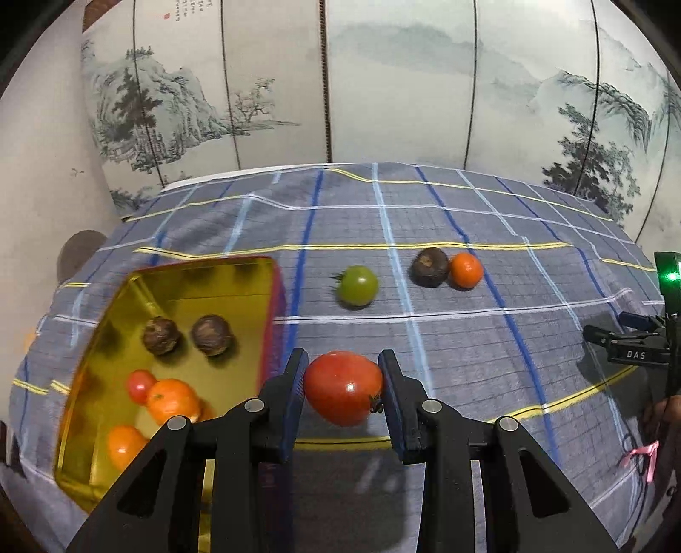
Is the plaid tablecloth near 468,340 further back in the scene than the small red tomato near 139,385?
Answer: yes
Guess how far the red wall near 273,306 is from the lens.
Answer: ~0.178 m
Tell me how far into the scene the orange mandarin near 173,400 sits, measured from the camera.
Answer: ~0.140 m
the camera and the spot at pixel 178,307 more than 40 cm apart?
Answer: no
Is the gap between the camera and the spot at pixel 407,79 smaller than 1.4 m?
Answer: yes
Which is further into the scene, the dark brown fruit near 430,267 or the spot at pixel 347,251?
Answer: the spot at pixel 347,251
